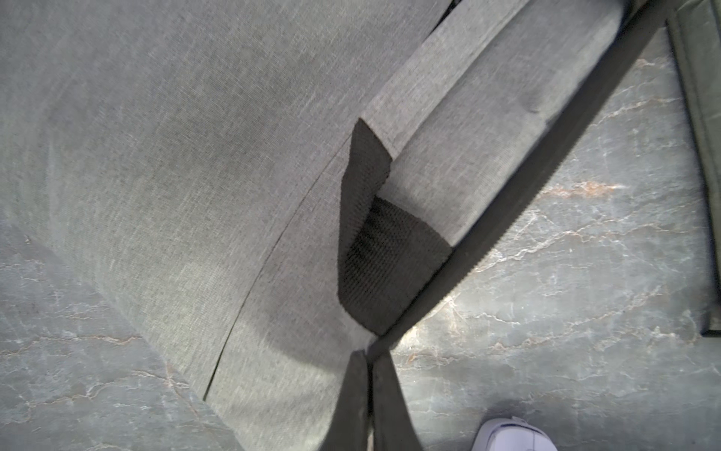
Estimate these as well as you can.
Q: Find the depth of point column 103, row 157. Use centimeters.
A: 13.9 cm
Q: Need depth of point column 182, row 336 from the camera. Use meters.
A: 0.144 m
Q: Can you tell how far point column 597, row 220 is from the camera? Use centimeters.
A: 18.9 cm
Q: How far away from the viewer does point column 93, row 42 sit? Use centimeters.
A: 13.2 cm
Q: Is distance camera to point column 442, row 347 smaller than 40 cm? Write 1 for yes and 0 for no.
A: 1
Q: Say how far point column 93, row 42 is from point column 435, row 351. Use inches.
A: 11.1 in
